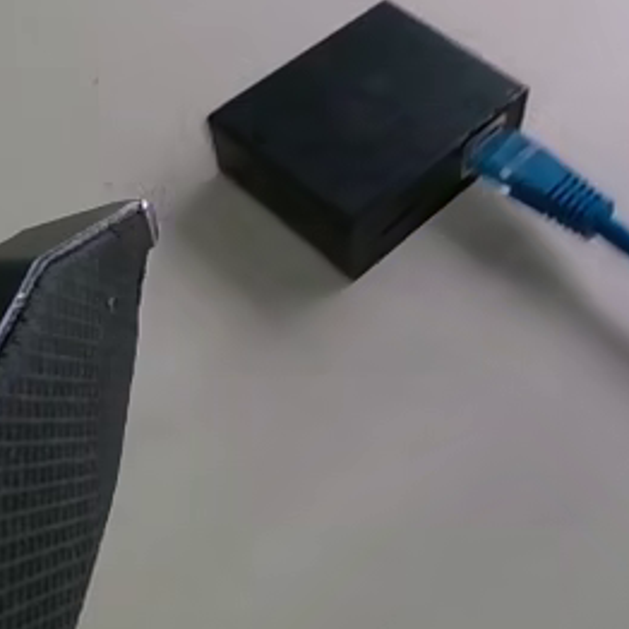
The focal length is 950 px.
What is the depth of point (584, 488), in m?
0.17
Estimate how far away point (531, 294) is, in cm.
19.4
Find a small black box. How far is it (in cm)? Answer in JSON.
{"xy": [349, 135], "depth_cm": 20.0}
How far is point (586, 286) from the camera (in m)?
0.19
